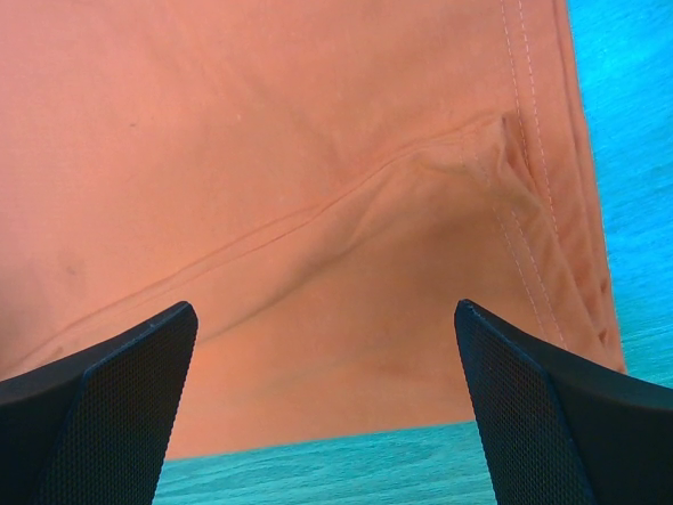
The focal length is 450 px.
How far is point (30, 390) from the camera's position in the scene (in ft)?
0.258

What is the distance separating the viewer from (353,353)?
0.217 metres

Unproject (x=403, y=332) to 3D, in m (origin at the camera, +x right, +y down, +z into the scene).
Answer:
(0.031, 0.037, 0.206)

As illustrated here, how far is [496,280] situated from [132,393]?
0.467 feet

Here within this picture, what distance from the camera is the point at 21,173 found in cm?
27.2

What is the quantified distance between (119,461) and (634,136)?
189 millimetres

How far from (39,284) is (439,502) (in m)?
0.271

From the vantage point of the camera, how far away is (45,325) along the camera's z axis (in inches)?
11.51

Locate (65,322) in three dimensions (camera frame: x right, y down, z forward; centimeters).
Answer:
(-17.3, 4.4, 28.5)

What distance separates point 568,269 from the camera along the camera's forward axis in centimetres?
17.6

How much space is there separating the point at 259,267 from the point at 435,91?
0.116 m

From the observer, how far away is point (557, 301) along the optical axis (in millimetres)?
179

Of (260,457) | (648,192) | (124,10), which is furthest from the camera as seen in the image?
(260,457)

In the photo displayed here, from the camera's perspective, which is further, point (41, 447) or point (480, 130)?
point (480, 130)

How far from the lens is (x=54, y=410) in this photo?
3.02 inches

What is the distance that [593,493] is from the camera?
0.224 ft

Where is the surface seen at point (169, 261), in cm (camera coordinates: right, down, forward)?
(-9.1, 0.5, 24.5)

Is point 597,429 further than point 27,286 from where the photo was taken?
No

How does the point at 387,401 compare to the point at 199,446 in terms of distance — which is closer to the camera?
the point at 387,401

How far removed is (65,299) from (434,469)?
240 millimetres

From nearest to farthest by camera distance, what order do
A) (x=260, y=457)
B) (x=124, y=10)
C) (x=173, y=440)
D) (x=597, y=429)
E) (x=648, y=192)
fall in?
(x=597, y=429) < (x=648, y=192) < (x=124, y=10) < (x=260, y=457) < (x=173, y=440)

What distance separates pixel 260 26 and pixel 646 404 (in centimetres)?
20.0

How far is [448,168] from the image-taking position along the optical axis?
18.4cm
